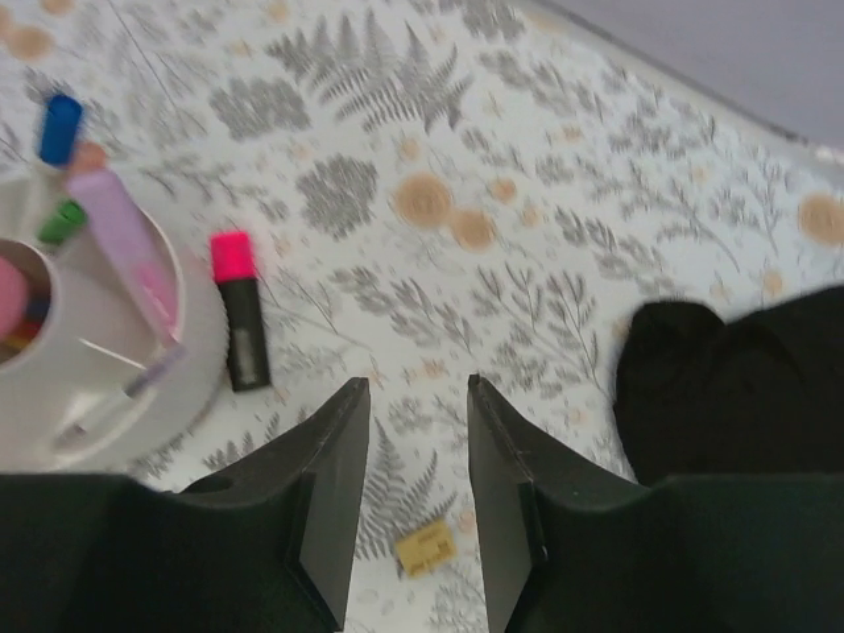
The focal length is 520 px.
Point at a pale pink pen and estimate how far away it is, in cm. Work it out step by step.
Location: (115, 218)
Endpoints: (111, 264), (152, 241)
Apparent span = √((152 − 111)² + (264 − 241)²) = 47 px
Actual span ≈ 2.2 cm
Depth = focal length × actual span / apparent span = 520 × 2.2 / 47 = 24.3 cm
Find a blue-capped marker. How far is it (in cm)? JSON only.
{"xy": [62, 112], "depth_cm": 22.1}
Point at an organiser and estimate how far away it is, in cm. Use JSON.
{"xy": [95, 342], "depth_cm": 24.2}
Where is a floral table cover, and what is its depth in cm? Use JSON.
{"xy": [464, 194], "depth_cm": 36.6}
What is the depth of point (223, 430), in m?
0.326
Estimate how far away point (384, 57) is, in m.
0.389
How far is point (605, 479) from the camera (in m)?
0.076
